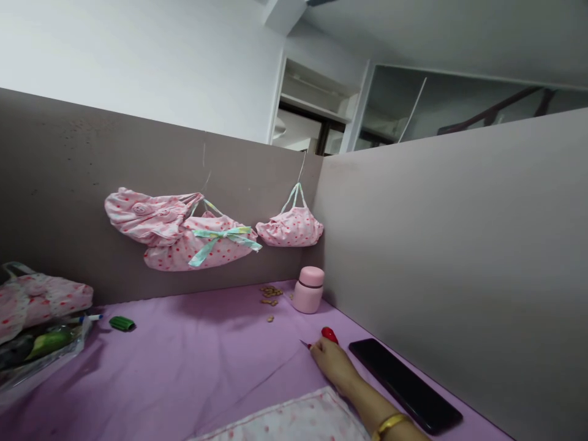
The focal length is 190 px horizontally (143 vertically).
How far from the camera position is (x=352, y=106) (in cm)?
283.8

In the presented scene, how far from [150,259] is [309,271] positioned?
0.409m

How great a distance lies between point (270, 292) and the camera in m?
0.631

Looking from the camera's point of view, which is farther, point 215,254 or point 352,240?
point 352,240

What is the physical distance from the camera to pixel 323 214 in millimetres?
654

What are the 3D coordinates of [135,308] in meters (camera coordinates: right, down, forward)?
(-0.411, 0.308, 0.434)

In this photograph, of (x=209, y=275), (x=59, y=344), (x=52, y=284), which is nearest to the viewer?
(x=59, y=344)

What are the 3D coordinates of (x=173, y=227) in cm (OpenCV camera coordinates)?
(-24.5, 1.9, 35.2)

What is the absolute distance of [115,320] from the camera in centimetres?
37.6

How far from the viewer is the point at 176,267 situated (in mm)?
383

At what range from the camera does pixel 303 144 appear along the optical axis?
519.1cm

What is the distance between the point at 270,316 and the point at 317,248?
0.311 metres

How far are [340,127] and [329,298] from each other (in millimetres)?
3228

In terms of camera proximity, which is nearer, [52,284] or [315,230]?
[52,284]

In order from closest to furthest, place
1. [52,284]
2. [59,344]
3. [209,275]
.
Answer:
[59,344], [52,284], [209,275]

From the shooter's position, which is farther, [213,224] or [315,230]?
[315,230]

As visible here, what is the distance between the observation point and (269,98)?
1876 mm

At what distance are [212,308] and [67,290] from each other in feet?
1.064

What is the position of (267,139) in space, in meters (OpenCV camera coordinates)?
(-0.309, -1.206, 2.121)

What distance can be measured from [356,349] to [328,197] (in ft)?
1.684

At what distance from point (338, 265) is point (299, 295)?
178 millimetres

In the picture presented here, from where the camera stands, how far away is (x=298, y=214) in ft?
1.863

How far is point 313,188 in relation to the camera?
0.689 metres
